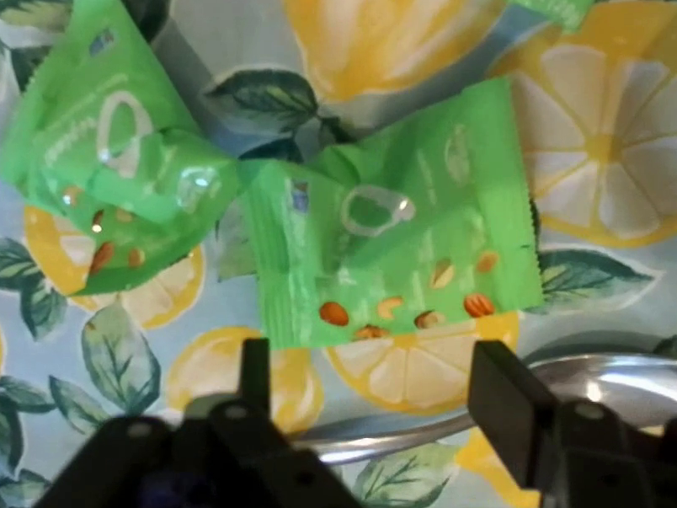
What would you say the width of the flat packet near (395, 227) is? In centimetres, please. About 9.0 centimetres across.
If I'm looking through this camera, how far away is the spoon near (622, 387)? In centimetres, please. Approximately 22.2 centimetres.
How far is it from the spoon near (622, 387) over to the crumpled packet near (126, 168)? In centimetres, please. Around 18.9 centimetres, point to point.
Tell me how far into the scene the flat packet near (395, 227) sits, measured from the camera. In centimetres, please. Estimated at 19.7 centimetres.
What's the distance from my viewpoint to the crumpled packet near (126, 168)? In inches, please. It's about 7.5 inches away.
